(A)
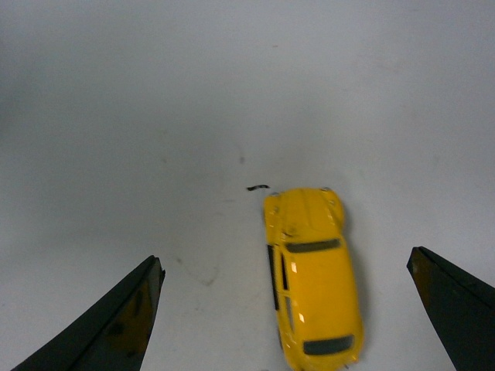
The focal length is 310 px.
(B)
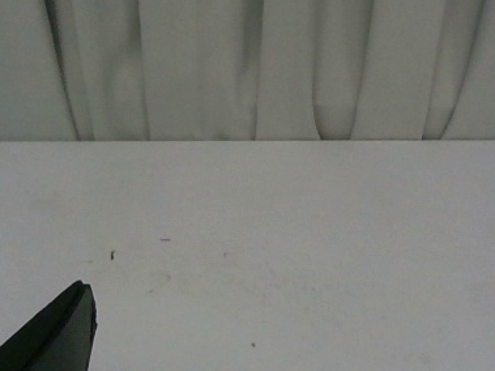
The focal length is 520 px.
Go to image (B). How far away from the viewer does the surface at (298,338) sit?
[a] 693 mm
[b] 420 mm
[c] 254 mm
[b]
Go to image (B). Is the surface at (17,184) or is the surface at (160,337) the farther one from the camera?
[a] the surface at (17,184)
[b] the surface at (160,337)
[a]
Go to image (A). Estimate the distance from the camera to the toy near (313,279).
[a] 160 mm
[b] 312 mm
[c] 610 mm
[a]
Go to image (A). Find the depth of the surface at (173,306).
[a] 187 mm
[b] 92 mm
[a]
